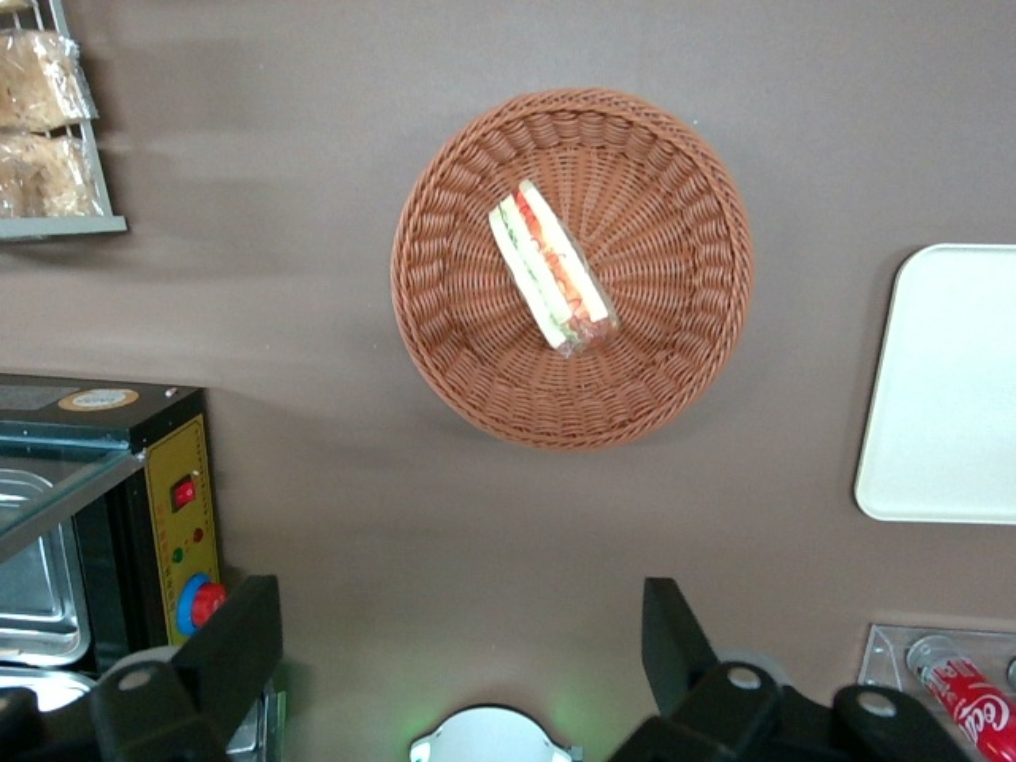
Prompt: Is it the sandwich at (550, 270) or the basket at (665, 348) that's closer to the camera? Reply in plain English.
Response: It looks like the sandwich is nearer.

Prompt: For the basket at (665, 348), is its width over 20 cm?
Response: yes

